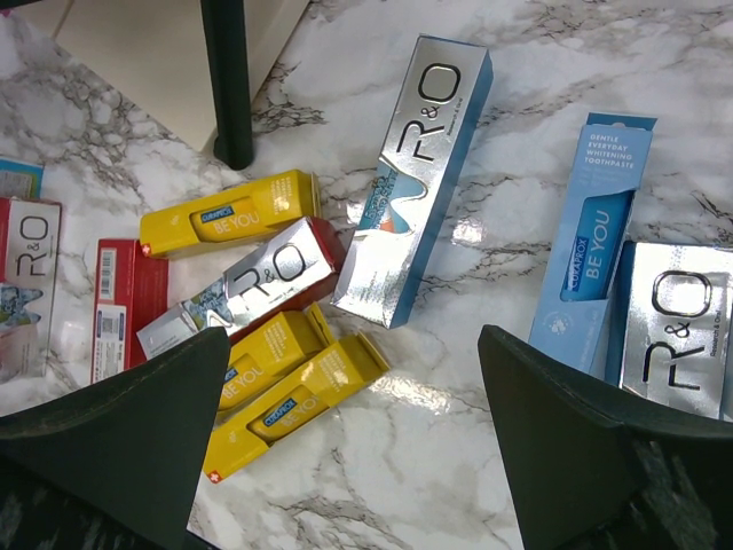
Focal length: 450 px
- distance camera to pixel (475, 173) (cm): 31.2
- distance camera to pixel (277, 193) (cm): 33.1
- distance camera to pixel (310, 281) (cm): 31.2
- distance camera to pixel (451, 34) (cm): 31.9
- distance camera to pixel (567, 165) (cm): 29.0
